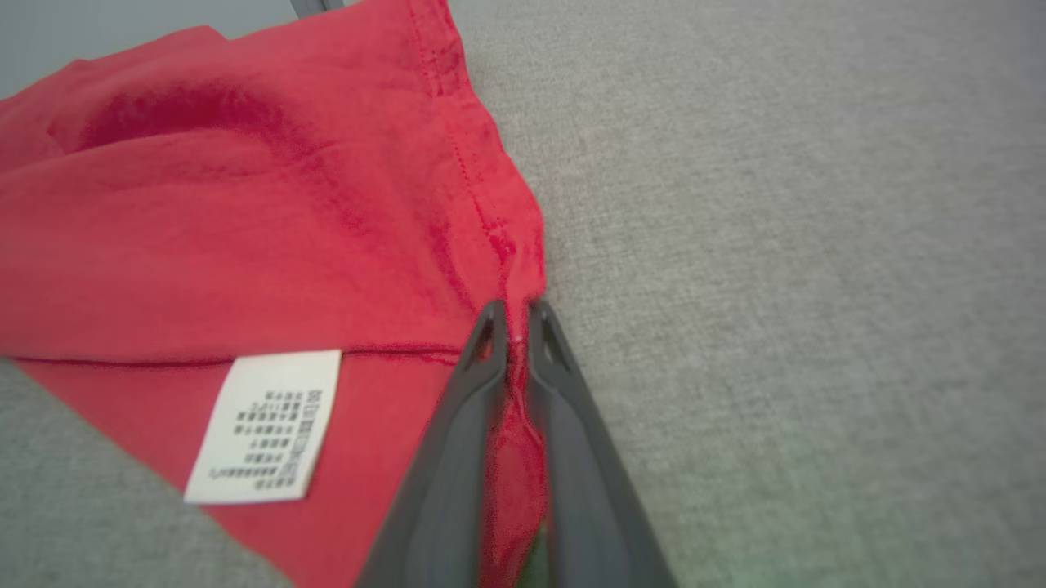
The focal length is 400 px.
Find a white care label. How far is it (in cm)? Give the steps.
Position in the image: (261, 425)
Edge pixels: (242, 503), (290, 352)
Size in pixels = √((290 − 242)² + (503 − 352)²) = 158 px
Actual size ≈ 3.2 cm
Depth = focal length × actual size ÷ size in pixels = 400 × 3.2 ÷ 158 = 8.1 cm
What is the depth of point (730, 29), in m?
0.17
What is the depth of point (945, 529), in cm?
6.6
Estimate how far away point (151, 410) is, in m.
0.09
